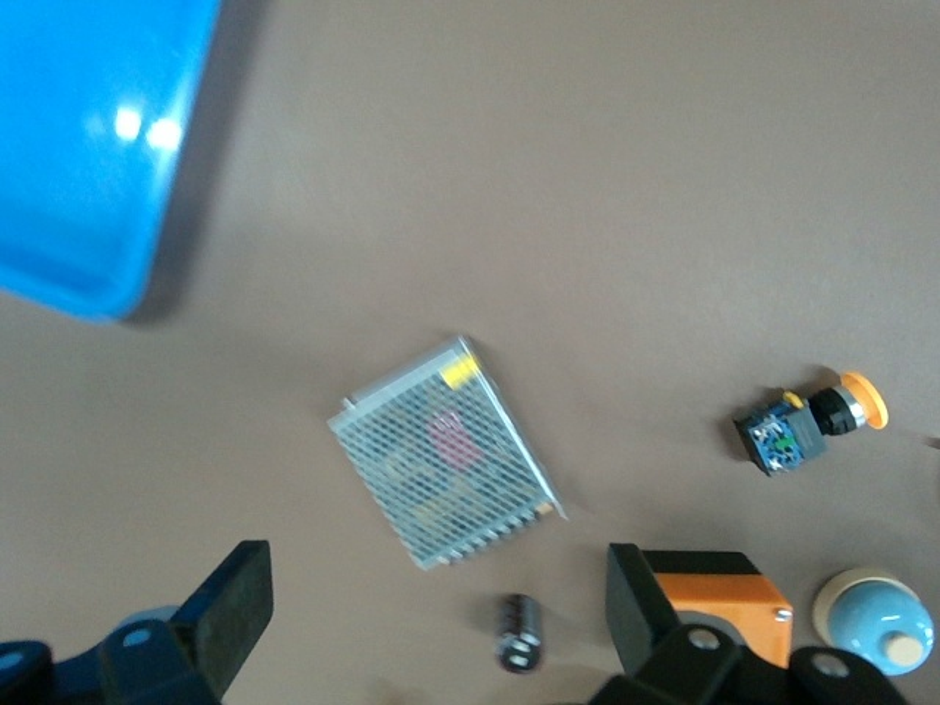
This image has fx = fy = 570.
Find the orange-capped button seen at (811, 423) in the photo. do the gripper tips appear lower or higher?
lower
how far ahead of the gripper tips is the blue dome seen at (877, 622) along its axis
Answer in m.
0.176m
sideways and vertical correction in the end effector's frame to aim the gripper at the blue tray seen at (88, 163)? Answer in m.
left by 0.245m, up by 0.172m
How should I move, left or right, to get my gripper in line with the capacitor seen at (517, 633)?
right
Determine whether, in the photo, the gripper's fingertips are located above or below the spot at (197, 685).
above
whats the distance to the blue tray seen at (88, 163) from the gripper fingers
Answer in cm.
37.3cm
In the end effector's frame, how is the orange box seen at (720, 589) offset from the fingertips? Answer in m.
right by 0.155m, down by 0.089m, forward by 0.164m
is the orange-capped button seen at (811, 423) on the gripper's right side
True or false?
true
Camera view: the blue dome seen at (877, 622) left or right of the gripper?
right
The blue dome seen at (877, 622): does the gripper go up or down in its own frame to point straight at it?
down
